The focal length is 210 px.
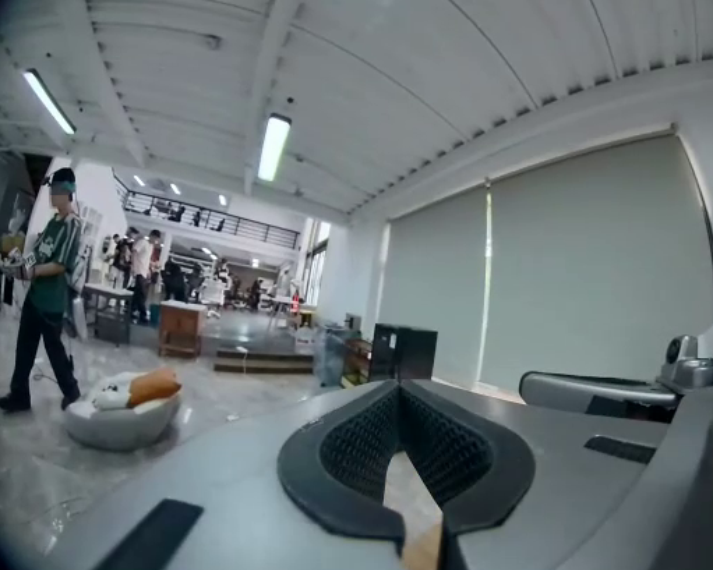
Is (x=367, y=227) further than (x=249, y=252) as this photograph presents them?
No

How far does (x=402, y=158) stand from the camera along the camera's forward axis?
2.129 m

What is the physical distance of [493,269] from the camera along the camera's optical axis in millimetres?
1591

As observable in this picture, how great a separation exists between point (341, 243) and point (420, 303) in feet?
8.129

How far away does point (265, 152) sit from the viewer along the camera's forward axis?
72.54 inches

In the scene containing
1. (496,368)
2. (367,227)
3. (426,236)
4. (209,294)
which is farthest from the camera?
(209,294)

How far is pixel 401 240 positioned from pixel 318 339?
1864 millimetres

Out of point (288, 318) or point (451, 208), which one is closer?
point (451, 208)

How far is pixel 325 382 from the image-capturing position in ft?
9.014

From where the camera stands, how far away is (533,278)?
1.263 metres

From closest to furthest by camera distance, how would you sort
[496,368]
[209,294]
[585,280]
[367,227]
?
[585,280] → [496,368] → [367,227] → [209,294]

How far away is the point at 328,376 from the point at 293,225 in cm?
382.5

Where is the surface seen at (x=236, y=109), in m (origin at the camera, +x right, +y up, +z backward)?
(-1.260, 1.693, -1.619)

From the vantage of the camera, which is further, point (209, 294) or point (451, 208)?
point (209, 294)

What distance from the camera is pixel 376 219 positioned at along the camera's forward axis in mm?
3238

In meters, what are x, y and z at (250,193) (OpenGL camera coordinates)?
(-1.735, 1.442, -3.130)

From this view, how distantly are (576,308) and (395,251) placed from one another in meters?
2.291

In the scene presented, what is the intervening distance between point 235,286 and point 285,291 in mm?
1365

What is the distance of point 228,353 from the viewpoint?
289.4 cm

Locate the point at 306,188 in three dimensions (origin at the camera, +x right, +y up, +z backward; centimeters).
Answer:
(-83.1, 151.6, -319.5)

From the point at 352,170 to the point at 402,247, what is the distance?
1230mm

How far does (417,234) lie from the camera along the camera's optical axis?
2.579 m

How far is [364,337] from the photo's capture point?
299.9 cm
